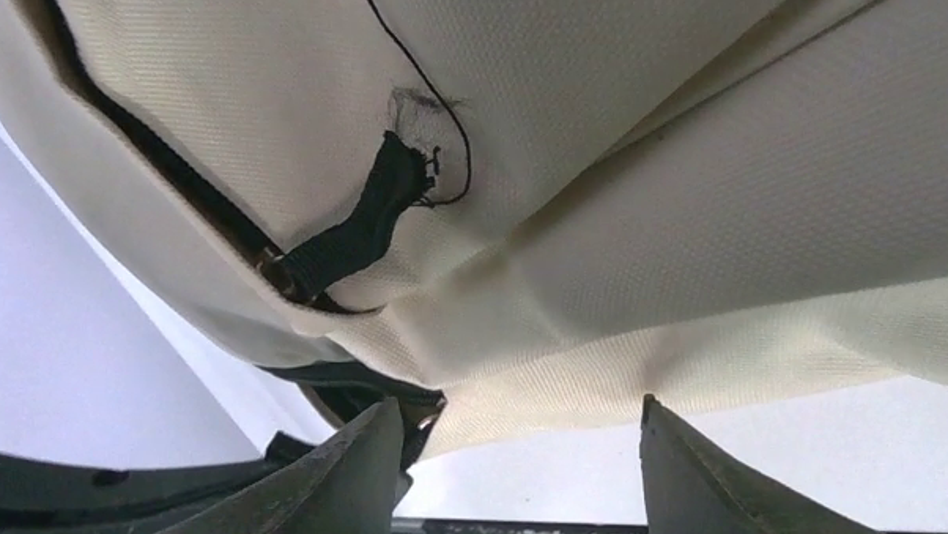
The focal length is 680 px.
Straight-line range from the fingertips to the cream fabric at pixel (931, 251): 8.5 cm.
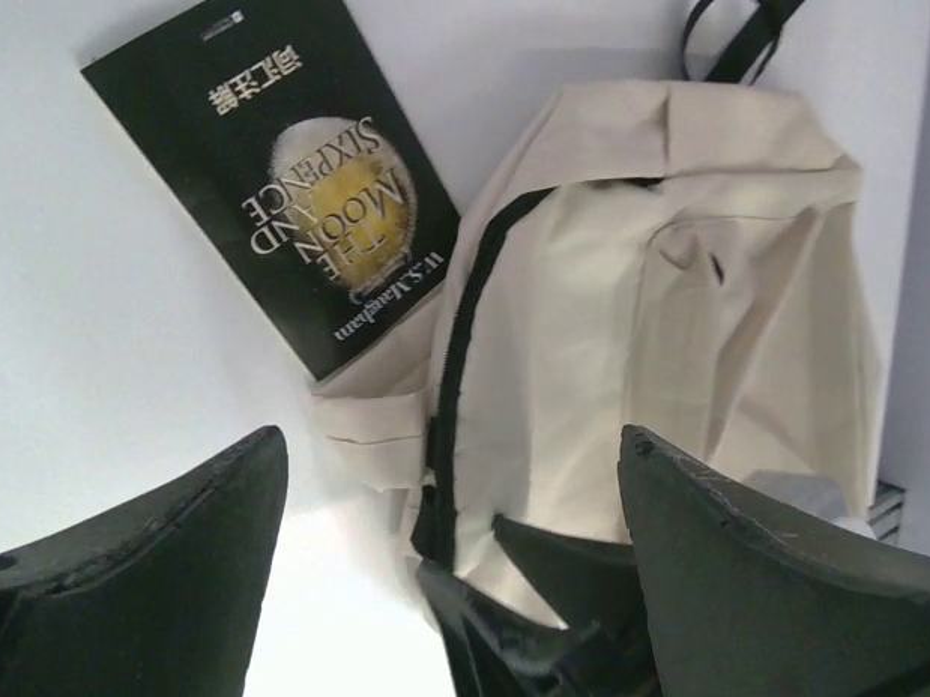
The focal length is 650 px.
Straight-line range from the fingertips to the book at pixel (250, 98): 19.5 cm.
